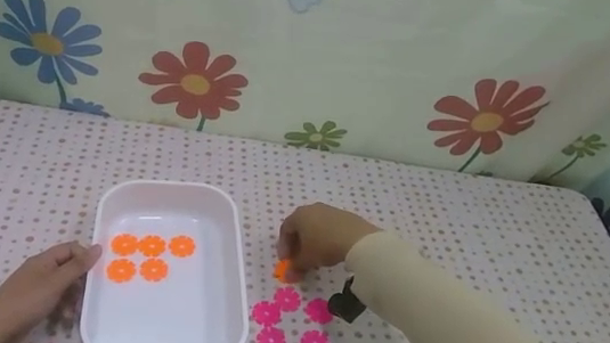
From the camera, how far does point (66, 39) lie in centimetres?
67.4

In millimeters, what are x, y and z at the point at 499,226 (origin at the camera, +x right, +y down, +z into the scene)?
(278, 86, 842)

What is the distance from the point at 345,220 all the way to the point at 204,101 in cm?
30.8

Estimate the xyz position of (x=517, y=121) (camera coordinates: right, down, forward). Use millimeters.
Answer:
(303, -83, 824)

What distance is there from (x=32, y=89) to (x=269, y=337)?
522 mm

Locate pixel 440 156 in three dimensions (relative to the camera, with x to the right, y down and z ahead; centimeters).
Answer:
(21.0, -2.9, 88.7)

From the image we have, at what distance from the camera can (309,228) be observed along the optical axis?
61.9cm

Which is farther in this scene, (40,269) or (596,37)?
(596,37)

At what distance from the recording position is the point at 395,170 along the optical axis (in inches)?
34.33

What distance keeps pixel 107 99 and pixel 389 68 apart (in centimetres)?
41.0

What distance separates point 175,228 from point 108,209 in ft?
0.290

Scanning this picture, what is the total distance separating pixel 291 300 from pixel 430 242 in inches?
9.14

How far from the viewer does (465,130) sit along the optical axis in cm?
83.9

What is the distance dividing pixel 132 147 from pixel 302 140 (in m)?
0.261

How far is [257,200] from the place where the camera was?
76.3 centimetres

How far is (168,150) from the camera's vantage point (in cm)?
78.9

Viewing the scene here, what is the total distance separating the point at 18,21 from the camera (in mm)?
674

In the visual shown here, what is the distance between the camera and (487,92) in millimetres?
784

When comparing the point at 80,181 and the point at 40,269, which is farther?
the point at 80,181

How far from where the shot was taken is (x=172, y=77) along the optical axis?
2.439ft
